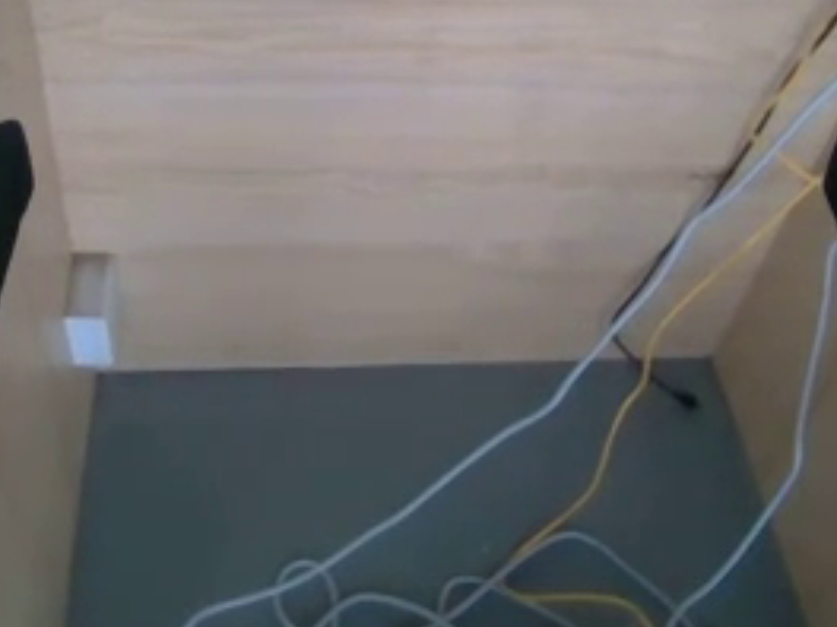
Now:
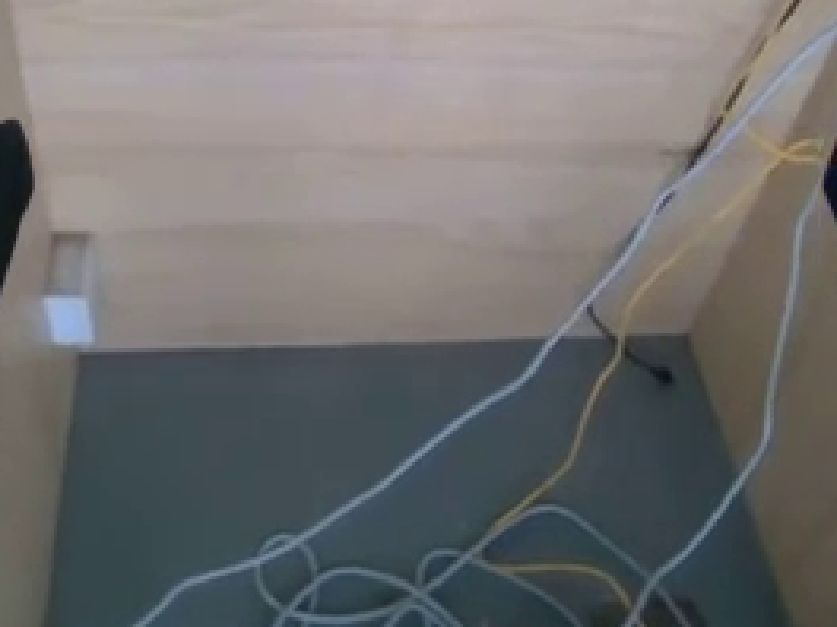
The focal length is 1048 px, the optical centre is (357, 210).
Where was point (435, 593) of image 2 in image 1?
[457, 622]
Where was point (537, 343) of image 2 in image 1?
[564, 368]
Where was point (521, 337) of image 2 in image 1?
[545, 360]
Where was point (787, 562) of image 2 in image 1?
[815, 593]
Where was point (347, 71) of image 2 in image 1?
[373, 94]
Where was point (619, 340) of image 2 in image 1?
[645, 365]
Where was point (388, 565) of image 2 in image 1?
[409, 592]
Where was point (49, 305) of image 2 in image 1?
[68, 326]
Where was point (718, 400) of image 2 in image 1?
[743, 426]
